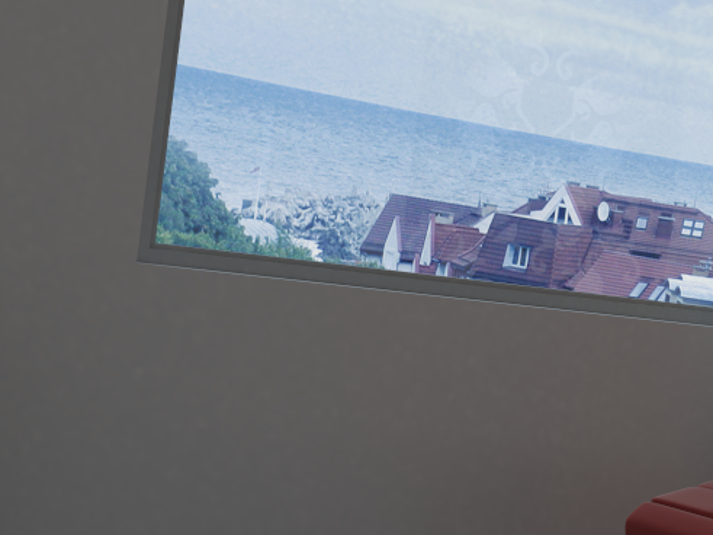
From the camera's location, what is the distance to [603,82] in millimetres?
4847

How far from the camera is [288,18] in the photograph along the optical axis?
448 centimetres

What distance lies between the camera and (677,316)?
496 cm

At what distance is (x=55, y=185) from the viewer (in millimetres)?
4168

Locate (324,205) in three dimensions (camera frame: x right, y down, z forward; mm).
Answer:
(-114, -219, 4563)

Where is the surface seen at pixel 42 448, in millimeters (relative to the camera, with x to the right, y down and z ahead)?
(-1024, 590, 4204)

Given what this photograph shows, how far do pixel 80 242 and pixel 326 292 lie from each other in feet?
2.79

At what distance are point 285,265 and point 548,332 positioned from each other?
39.2 inches

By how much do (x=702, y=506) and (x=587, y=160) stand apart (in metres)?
1.59

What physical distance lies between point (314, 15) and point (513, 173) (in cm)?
94

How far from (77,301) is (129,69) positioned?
2.56 feet

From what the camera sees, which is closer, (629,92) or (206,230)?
(206,230)

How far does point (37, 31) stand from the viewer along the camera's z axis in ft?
13.5

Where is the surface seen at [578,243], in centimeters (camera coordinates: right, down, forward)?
(84, -9, 485)

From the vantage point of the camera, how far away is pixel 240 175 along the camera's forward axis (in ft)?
14.7

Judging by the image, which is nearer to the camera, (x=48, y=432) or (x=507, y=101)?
(x=48, y=432)

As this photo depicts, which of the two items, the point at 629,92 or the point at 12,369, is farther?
the point at 629,92

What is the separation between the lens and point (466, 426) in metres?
4.63

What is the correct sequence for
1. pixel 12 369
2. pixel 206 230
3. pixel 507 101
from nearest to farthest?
pixel 12 369 → pixel 206 230 → pixel 507 101

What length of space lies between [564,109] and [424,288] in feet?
2.83

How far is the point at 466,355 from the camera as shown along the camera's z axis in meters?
4.61

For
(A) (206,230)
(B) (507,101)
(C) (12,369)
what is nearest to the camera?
(C) (12,369)

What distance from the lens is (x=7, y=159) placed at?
4.12 meters
